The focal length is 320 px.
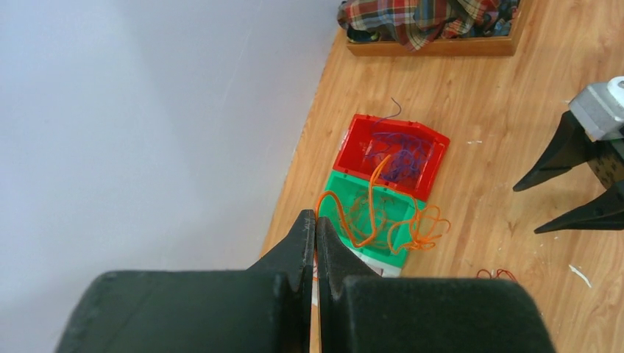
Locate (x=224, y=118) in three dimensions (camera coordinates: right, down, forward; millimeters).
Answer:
(-189, -123, 643)

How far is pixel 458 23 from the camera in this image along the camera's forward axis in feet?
1.775

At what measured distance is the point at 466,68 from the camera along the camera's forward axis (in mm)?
599

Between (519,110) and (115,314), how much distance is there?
2.048ft

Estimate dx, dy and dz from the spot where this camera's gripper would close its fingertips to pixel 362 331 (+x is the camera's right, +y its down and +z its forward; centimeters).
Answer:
(0.5, -0.3, -11.7)

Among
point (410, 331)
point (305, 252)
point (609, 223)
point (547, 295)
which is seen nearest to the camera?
point (410, 331)

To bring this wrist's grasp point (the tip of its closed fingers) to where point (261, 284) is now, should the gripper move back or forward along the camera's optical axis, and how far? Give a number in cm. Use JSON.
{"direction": "back", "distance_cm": 11.4}

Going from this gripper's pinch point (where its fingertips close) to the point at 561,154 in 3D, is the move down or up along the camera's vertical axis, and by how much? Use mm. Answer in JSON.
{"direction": "up", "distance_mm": 44}

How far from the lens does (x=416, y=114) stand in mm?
637

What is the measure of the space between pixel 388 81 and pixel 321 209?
1.055 feet

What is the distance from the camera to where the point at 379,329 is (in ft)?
0.102

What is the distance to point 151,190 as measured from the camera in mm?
564

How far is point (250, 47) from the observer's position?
2.145 ft

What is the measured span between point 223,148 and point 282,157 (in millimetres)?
168

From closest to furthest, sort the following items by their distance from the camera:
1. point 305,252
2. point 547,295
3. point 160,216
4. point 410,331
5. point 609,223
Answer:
1. point 410,331
2. point 305,252
3. point 609,223
4. point 547,295
5. point 160,216

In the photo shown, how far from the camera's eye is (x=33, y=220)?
0.447 meters

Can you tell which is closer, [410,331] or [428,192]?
[410,331]

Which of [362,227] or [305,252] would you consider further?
[362,227]

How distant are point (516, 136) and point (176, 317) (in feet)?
1.976

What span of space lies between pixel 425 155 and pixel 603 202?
0.310m

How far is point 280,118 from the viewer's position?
752mm

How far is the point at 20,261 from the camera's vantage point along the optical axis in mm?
446

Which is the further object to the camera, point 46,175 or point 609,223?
point 46,175

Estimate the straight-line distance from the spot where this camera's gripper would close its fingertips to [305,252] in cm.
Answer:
5.4

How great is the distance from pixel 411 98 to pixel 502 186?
25.0 cm

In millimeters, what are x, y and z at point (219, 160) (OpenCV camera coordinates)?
(-202, -39, 654)

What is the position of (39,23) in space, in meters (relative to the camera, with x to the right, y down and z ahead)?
(-0.365, -0.205, 0.413)
